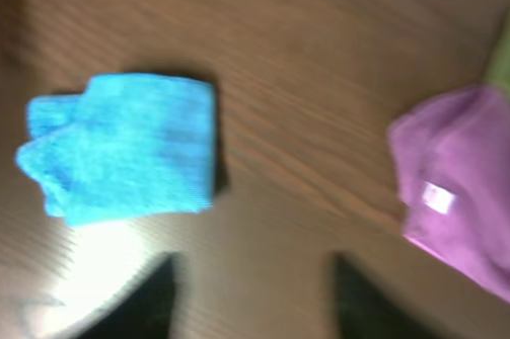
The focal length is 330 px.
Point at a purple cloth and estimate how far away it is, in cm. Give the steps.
Location: (502, 233)
Opposite edges: (483, 87), (483, 286)
Apparent span = 286 - 87 = 199 px
Real span ≈ 19.9 cm
Distance from the camera = focal length · real span / apparent span = 330 · 19.9 / 199 = 33.0 cm
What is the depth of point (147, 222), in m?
0.327
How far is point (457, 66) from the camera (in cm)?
33.3
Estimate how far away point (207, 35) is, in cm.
32.7
